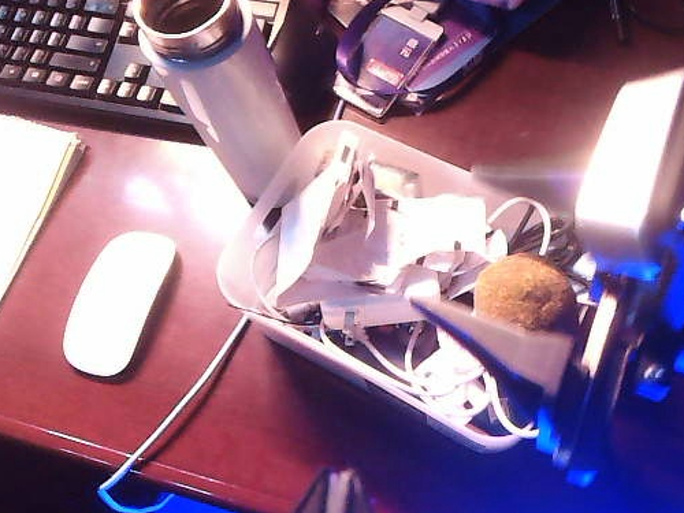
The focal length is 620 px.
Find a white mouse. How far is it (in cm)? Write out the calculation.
Pixel: (127, 274)
Edges: (85, 371), (145, 231)
Size in pixels = sqrt((145 - 85)^2 + (371 - 231)^2) = 152 px
Actual size ≈ 11.5 cm
Distance from the camera = focal length * actual size / size in pixels = 620 * 11.5 / 152 = 46.9 cm
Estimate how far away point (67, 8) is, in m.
0.570
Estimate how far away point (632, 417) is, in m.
0.423
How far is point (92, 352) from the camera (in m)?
0.468
